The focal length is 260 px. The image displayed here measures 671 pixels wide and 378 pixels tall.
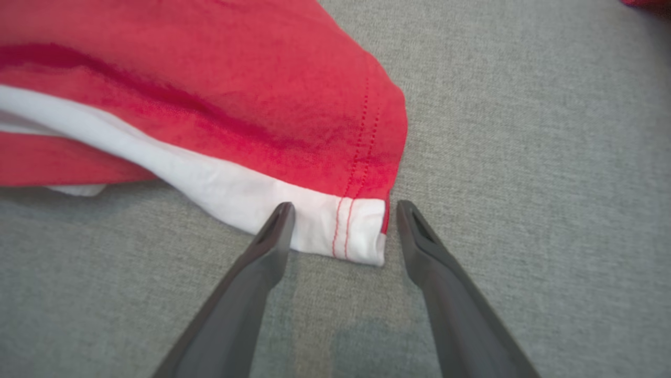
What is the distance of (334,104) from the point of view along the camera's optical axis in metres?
0.098

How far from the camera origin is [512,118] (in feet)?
0.386

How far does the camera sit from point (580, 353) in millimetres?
86

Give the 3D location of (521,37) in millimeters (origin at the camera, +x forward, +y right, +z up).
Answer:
(138, 103, 83)

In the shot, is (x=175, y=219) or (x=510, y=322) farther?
(x=175, y=219)

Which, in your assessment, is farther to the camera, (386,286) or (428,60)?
(428,60)

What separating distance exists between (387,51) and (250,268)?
126mm

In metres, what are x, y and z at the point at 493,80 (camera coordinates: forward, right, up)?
(0.126, 0.079, 0.054)

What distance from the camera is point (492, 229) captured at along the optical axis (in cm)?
10.1

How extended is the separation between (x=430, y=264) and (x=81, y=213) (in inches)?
6.05

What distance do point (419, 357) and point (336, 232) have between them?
0.172 ft

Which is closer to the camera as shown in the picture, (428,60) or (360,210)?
(360,210)

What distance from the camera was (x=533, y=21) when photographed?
143 mm

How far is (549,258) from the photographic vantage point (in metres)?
0.096

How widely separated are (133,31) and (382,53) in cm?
11.0

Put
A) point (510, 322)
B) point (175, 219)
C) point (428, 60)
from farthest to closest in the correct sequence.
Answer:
point (428, 60), point (175, 219), point (510, 322)

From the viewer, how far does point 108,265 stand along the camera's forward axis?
109 millimetres

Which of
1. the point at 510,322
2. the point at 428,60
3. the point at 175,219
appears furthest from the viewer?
the point at 428,60

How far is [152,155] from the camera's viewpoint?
95mm

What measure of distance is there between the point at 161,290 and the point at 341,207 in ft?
0.268

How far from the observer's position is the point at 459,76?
0.128m

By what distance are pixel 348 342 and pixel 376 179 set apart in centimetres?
6.2

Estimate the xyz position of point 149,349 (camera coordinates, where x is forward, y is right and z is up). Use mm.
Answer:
(99, -74, -64)
